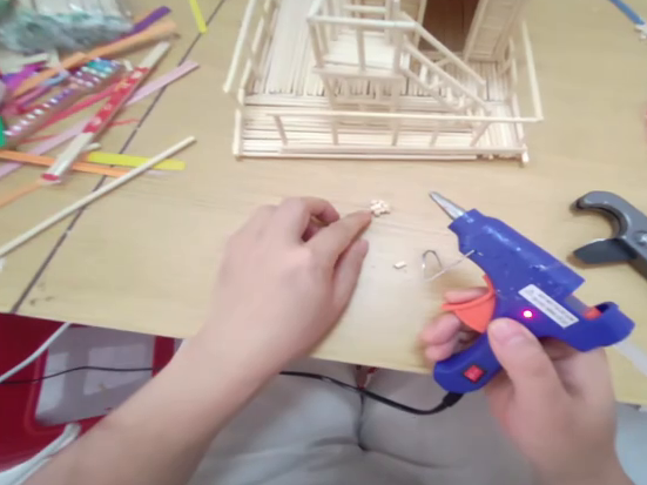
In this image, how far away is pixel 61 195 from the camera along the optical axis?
308mm

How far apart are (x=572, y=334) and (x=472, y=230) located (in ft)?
0.250

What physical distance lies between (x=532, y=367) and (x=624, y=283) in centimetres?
15.5

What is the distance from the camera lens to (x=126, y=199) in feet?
0.998

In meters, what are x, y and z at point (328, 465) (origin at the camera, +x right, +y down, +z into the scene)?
(0.008, 0.263, 0.336)

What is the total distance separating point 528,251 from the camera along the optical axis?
6.26 inches

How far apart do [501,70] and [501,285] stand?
28.9cm

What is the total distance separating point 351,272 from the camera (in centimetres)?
24.3

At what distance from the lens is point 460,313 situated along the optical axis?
19.2cm

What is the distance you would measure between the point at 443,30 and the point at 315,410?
501 millimetres

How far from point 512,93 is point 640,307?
0.253 meters

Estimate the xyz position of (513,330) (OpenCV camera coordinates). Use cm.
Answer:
(8.9, 5.5, 15.8)

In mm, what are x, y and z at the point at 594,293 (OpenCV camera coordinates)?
(193, 49, 233)

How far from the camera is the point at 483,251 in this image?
6.55 inches

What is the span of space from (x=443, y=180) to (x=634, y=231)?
5.78 inches

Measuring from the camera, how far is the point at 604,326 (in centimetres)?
14.3

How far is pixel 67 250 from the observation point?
29.2 centimetres

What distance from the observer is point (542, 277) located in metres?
0.153
